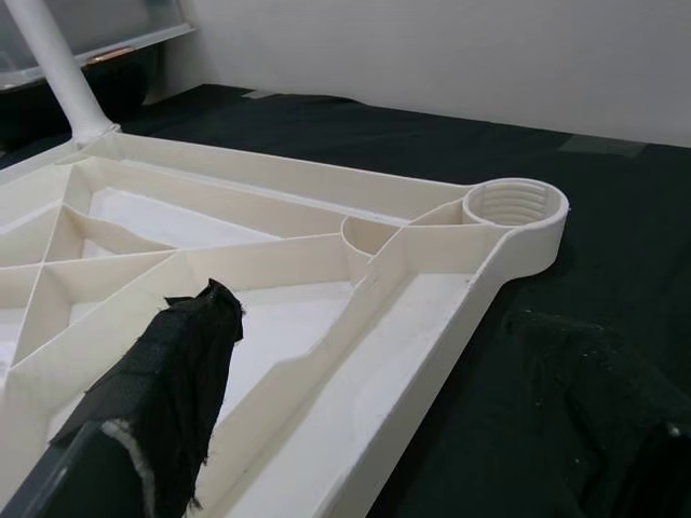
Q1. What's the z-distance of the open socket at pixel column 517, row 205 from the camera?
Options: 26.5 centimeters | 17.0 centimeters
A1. 26.5 centimeters

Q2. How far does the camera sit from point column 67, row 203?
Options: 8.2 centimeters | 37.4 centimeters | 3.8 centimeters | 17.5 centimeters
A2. 37.4 centimeters

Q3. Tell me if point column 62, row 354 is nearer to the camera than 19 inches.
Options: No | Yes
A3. Yes

